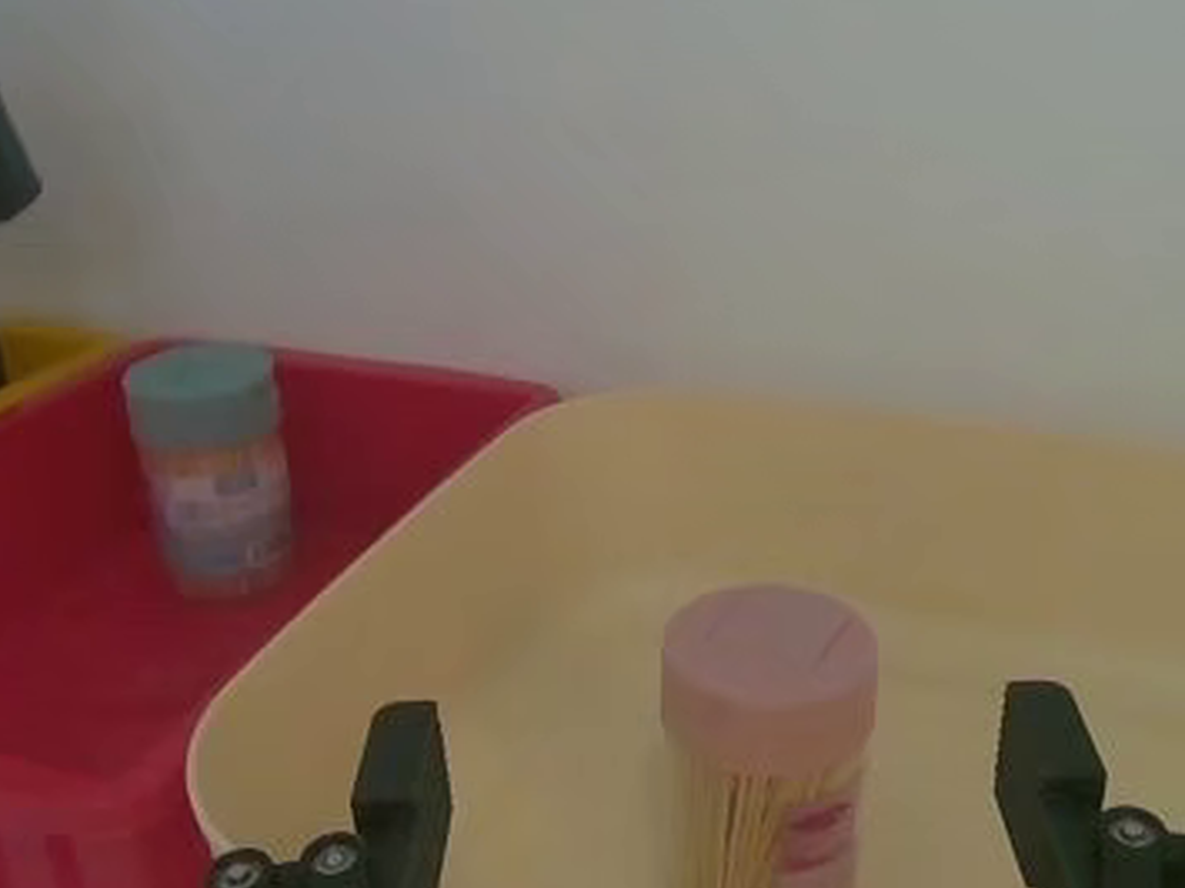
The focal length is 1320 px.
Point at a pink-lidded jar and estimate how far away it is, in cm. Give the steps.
Pixel: (772, 669)
Opposite edges: (675, 776), (862, 776)
Size in pixels = 862 - 675 = 187 px
Real size: about 4.2 cm
Depth = focal length * real size / size in pixels = 1320 * 4.2 / 187 = 29.6 cm
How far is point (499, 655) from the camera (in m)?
0.41
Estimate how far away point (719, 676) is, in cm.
29.2
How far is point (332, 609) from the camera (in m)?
0.33
